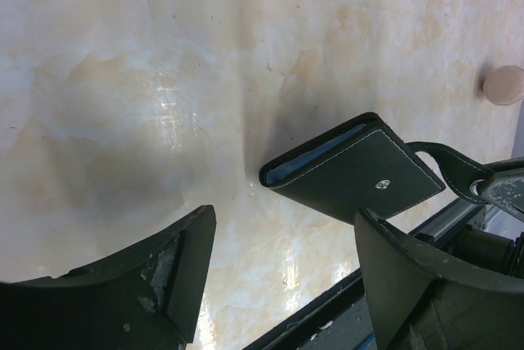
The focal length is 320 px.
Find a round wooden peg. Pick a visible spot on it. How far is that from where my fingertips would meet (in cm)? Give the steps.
Where the fingertips would meet: pixel (282, 216), depth: about 14.9 cm
Round wooden peg: pixel (507, 84), depth: about 37.9 cm
Ahead = object depth - fingertip depth = 37.9 - 14.9 = 23.0 cm
Right of the fingertips: about 27.4 cm
Down from the fingertips: about -13.0 cm
Straight-line distance = sqrt(ahead^2 + right^2 + down^2) = sqrt(23.0^2 + 27.4^2 + (-13.0)^2) = 38.1 cm
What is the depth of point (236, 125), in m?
0.169
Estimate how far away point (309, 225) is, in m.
0.229
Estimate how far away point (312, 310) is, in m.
0.259
